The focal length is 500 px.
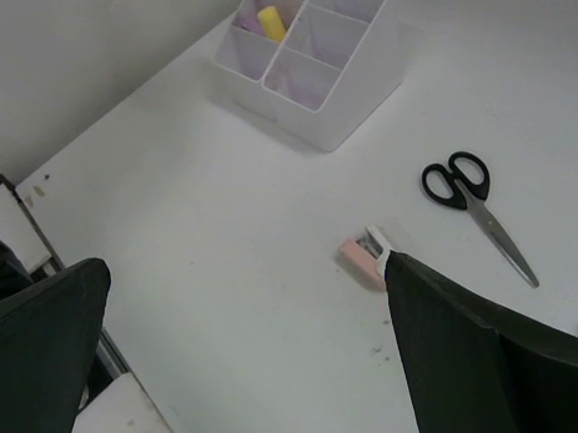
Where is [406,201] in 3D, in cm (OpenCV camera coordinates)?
(12.0, -1.6, 51.4)

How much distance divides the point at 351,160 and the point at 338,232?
0.10m

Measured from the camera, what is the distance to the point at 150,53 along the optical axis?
30.54 inches

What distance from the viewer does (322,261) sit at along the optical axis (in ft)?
1.64

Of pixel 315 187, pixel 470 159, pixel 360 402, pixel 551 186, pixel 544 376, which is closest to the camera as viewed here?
pixel 544 376

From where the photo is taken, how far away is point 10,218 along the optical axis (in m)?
0.66

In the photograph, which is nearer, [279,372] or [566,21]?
[279,372]

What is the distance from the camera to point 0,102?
0.66 m

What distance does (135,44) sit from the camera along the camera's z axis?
751 millimetres

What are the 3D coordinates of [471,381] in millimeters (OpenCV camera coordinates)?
(33, 30, 91)

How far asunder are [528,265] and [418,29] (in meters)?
0.36

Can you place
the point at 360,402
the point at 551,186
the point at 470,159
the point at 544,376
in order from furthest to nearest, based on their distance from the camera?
the point at 470,159 > the point at 551,186 > the point at 360,402 > the point at 544,376

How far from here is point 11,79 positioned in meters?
0.66

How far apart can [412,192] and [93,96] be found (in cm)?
51.8

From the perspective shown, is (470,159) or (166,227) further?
(166,227)

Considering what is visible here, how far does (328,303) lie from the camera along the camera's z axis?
0.47 m

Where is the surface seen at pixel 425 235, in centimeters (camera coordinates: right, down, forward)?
(13.2, 1.8, 48.7)

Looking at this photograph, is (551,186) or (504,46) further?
(504,46)

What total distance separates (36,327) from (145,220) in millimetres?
511

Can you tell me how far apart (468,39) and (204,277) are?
1.424 feet

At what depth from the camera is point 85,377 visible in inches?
5.07

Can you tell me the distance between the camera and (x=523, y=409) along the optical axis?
7.4 cm

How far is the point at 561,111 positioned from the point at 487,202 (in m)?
0.14
